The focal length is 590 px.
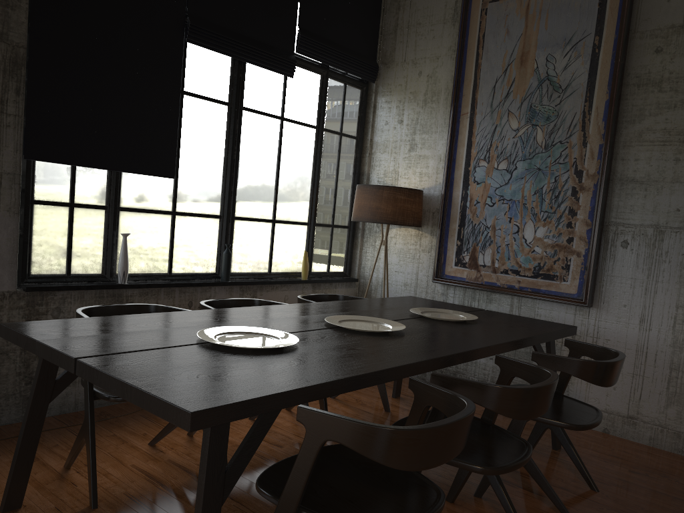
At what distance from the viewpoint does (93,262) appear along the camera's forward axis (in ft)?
15.3

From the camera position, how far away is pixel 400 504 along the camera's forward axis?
2347mm

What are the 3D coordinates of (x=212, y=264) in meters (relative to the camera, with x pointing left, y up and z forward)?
(1.22, 0.10, 5.55)

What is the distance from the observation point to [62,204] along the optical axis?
4.42m

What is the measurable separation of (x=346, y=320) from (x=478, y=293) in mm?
2533

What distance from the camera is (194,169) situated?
5.27 metres

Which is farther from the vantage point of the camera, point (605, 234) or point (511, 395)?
point (605, 234)

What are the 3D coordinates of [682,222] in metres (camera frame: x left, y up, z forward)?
(-2.81, 0.44, 4.88)

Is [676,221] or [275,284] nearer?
[676,221]

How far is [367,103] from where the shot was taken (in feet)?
22.8

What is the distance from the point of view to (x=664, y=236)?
4.98 m

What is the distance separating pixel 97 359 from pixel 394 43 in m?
5.45

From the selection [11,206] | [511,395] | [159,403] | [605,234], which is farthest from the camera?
[605,234]

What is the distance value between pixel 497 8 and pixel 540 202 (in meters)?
2.00

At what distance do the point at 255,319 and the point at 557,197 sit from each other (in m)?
3.25

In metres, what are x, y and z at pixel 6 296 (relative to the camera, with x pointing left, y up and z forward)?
(2.33, -0.14, 4.12)

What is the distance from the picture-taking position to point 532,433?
14.4 feet

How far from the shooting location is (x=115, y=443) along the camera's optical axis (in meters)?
4.09

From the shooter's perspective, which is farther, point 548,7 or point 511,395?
point 548,7

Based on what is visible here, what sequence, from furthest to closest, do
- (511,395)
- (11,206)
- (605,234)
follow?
(605,234) > (11,206) > (511,395)

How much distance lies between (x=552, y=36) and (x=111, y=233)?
4313mm

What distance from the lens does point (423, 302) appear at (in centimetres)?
534

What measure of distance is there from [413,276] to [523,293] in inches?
53.1
